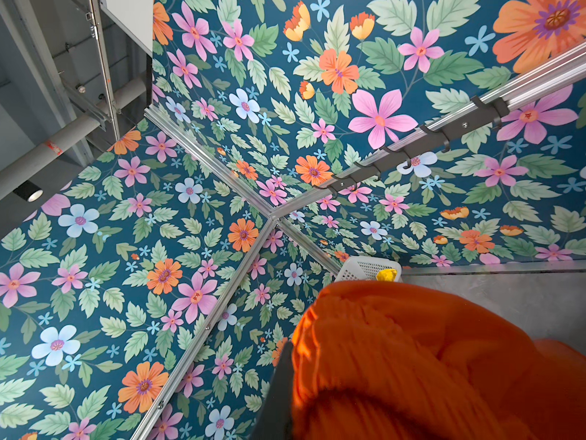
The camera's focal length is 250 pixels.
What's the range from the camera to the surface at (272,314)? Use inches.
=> 38.0 in
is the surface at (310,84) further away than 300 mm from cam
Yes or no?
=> yes
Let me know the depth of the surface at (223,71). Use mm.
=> 565 mm
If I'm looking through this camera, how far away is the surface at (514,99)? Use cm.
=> 32.0 cm
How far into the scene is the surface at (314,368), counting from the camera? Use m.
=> 0.078 m
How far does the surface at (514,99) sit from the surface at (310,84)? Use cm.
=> 33.3 cm
